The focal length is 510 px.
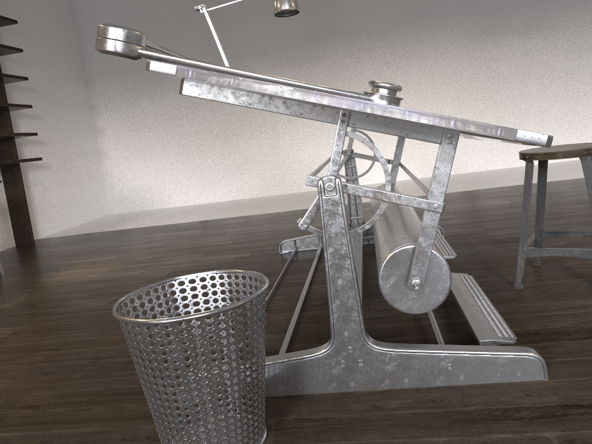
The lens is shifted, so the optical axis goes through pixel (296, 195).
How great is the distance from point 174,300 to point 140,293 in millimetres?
1216

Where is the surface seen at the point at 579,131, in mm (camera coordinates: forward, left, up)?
(5928, -3283, 738)

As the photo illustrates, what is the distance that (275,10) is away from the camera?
7.26 feet

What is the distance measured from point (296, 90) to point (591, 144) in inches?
54.6

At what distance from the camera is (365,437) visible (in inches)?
45.8

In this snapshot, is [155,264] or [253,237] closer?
[155,264]

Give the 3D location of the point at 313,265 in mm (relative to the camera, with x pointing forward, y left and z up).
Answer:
(2677, -92, -365)

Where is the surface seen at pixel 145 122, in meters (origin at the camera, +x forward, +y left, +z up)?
(6.59, 1.93, 0.93)

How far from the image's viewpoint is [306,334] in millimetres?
1804

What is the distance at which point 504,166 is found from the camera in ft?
20.0

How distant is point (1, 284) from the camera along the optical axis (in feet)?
10.9

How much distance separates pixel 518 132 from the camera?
1082 mm

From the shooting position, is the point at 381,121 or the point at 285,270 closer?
the point at 381,121

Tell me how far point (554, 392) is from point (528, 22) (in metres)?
5.60

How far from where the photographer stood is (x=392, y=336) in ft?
5.54

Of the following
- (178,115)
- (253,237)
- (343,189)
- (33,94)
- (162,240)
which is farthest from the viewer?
(178,115)

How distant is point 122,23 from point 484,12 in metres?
4.39

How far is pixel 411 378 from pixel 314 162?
5.11 metres

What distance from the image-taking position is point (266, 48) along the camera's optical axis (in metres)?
6.27

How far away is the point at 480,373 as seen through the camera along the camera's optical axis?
1319 mm

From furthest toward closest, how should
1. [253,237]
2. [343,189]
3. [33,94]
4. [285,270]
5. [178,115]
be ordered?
[178,115]
[33,94]
[253,237]
[285,270]
[343,189]

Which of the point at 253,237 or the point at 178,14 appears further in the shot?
the point at 178,14

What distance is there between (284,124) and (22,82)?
2914 mm
